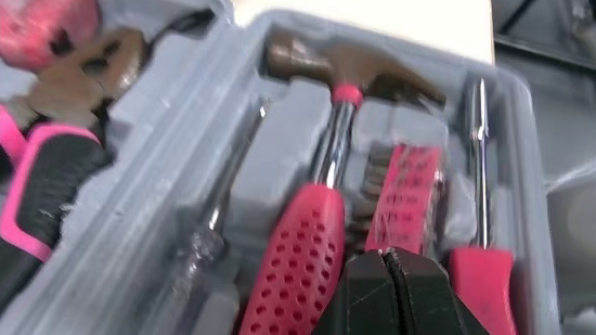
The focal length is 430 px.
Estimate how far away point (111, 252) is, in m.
0.115
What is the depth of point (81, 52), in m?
0.152
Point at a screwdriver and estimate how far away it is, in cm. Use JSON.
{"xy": [482, 286], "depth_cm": 11.9}
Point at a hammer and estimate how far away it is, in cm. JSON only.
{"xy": [323, 219], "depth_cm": 12.2}
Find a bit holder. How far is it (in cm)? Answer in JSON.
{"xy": [403, 189], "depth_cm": 13.5}
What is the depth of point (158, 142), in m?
0.136
